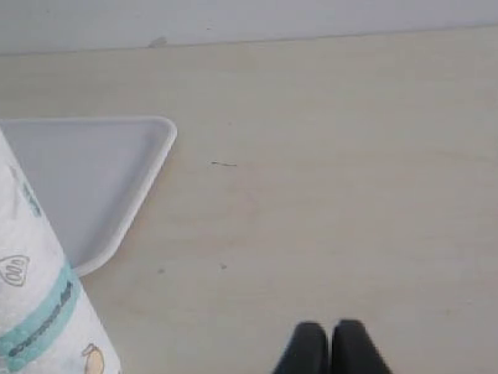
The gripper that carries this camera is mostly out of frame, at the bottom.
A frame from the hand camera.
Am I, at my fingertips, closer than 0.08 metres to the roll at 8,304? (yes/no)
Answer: No
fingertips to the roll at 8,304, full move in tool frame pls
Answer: Left: 0.125 metres, then down: 0.049 metres, then forward: 0.111 metres
